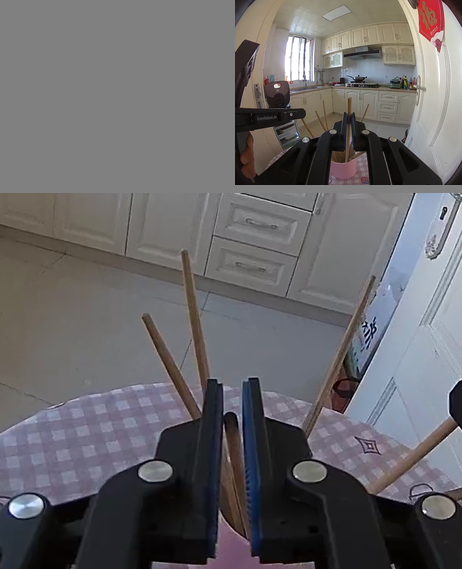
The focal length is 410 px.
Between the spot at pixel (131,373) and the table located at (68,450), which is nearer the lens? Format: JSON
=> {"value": "table located at (68,450)"}
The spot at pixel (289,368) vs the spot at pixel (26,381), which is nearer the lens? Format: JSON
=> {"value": "spot at pixel (26,381)"}
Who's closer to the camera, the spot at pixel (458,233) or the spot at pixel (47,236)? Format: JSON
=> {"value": "spot at pixel (458,233)"}
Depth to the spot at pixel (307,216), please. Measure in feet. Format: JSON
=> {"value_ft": 5.3}
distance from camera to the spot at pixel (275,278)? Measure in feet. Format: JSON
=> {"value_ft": 6.0}
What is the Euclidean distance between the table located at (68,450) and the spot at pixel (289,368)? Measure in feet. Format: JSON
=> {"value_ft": 4.3}
